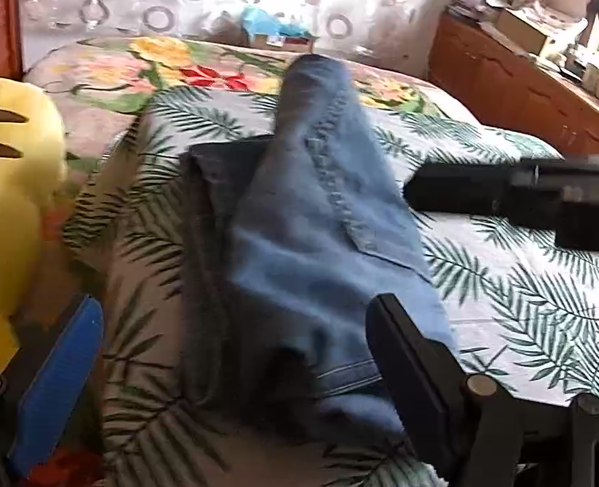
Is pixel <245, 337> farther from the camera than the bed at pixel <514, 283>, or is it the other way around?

the bed at pixel <514, 283>

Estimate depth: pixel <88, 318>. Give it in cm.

~9.3 cm

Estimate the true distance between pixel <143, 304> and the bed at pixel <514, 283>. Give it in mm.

~305 mm

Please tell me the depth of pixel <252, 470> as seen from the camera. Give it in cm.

~18.6 cm

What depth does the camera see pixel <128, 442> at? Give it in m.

~0.178 m

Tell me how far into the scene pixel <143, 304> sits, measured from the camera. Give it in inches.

~9.4 in

